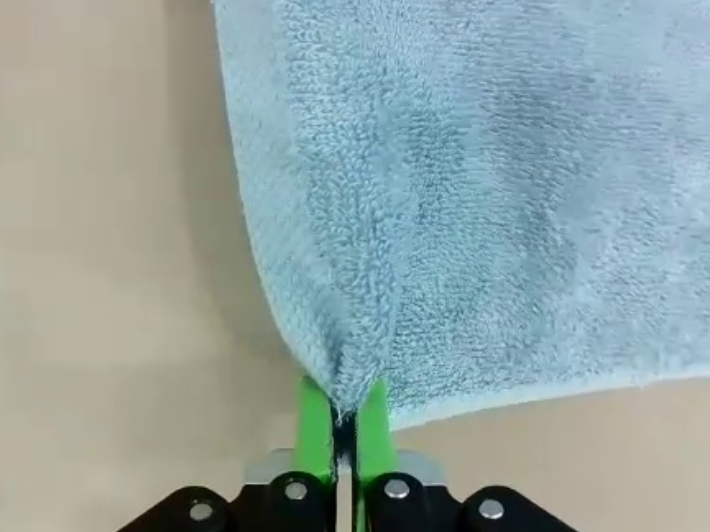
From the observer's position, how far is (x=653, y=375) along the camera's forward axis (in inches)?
6.83

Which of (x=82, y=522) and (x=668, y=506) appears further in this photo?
(x=668, y=506)

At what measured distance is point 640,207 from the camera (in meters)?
0.151

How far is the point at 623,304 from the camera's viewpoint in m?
0.161

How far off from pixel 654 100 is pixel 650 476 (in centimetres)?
15.1

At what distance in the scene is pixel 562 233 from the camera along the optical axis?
0.151 meters

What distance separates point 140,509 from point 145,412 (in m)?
0.048

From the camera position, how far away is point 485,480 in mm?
203

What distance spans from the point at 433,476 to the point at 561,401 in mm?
96

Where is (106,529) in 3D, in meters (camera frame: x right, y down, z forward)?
(-0.096, 0.103, 0.202)

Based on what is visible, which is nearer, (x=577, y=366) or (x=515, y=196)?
(x=515, y=196)

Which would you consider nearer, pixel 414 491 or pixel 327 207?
pixel 414 491

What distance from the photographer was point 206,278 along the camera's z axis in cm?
16.2

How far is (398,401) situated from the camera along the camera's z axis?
0.163 metres

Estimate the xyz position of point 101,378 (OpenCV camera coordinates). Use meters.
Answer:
(-0.079, 0.036, 0.173)

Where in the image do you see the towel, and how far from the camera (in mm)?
(551, 107), 140 mm

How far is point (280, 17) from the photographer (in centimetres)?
12.2

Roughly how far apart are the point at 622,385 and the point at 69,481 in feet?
0.638
